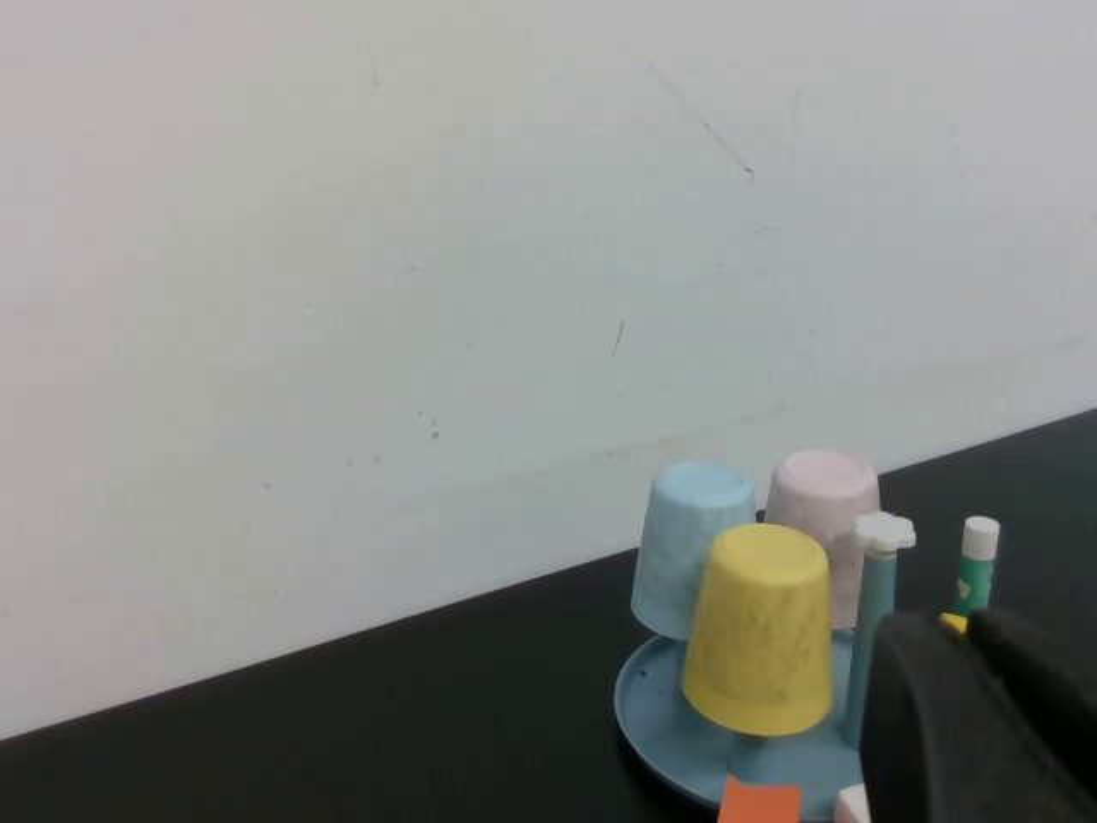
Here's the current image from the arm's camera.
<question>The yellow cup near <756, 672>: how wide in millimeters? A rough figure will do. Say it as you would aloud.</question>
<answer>sixty millimetres</answer>
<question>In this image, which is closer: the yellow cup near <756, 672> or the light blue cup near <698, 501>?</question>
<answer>the yellow cup</answer>
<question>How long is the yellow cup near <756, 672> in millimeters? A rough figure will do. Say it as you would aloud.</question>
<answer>ninety-three millimetres</answer>
